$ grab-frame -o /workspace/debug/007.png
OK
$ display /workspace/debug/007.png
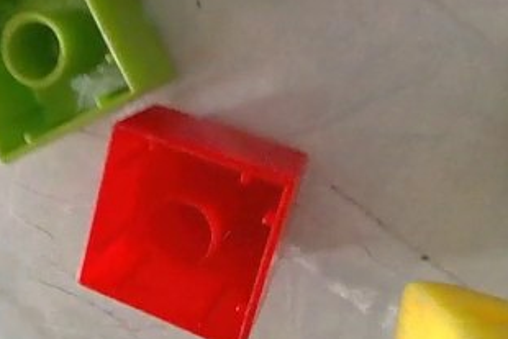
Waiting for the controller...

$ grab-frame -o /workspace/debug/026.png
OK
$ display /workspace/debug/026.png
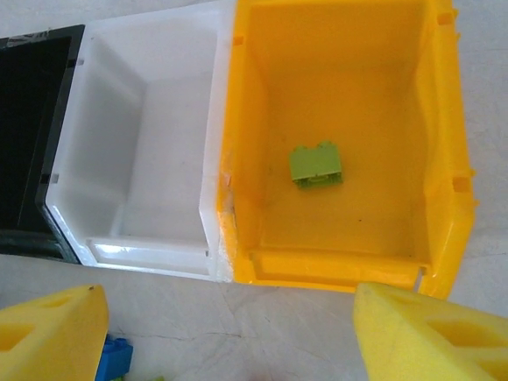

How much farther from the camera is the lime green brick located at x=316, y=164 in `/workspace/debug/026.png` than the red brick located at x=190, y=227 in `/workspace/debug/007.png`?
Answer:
115 millimetres
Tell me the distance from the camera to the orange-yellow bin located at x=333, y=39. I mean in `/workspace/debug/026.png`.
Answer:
Roughly 240 millimetres
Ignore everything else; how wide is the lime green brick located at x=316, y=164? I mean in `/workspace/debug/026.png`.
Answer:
Roughly 33 millimetres
